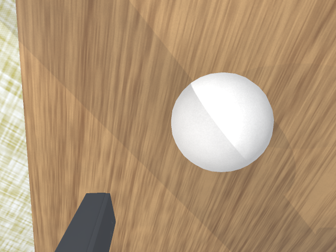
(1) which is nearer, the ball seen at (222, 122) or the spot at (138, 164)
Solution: It's the ball seen at (222, 122).
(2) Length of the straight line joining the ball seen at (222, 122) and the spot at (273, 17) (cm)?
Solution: 9.1 cm
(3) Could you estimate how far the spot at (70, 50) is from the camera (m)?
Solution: It's 0.160 m away.
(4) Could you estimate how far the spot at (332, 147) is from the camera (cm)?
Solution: It's about 19.5 cm away.
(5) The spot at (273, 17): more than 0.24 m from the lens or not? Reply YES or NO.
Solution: NO
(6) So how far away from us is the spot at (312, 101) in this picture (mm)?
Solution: It's 176 mm away.
